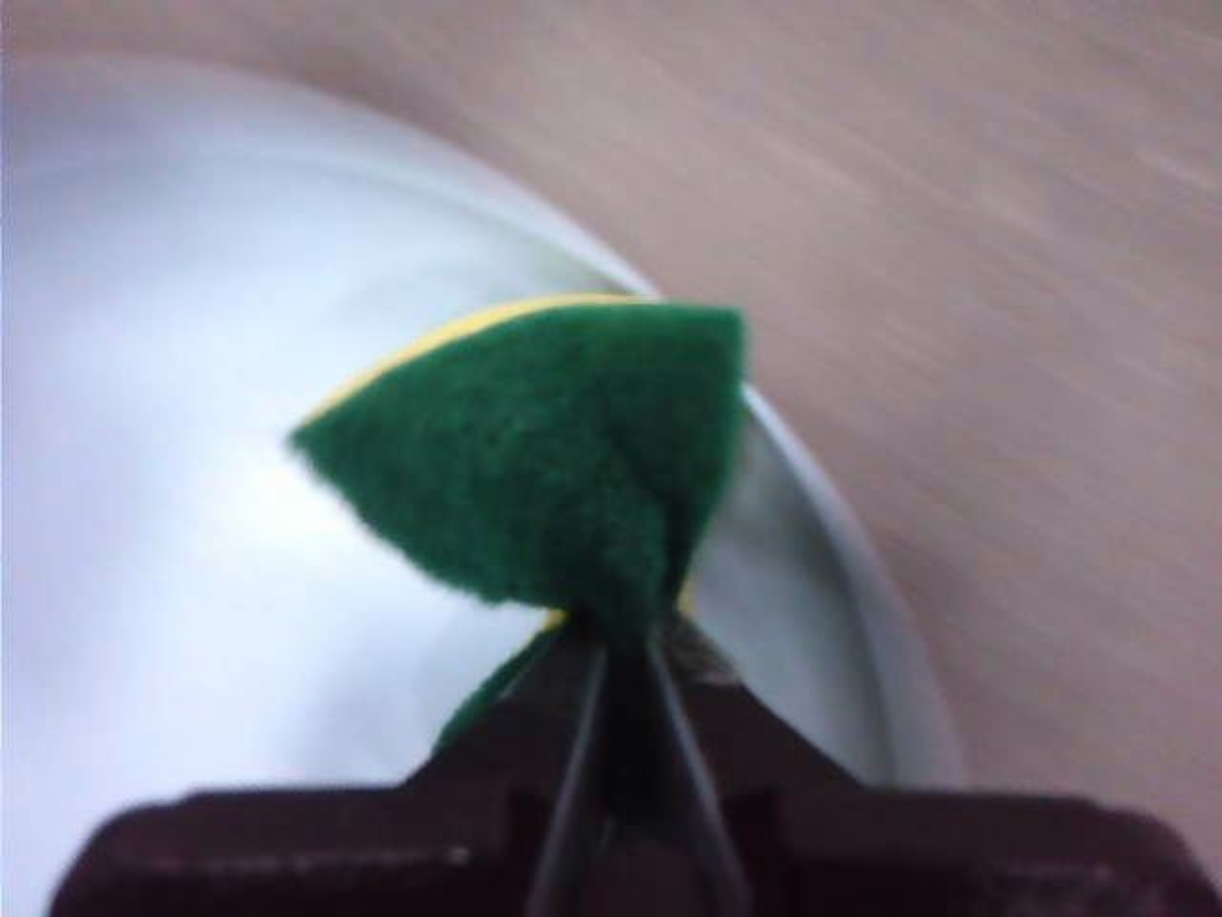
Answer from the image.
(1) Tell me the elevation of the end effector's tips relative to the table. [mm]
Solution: 146
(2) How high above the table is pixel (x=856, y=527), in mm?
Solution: 0
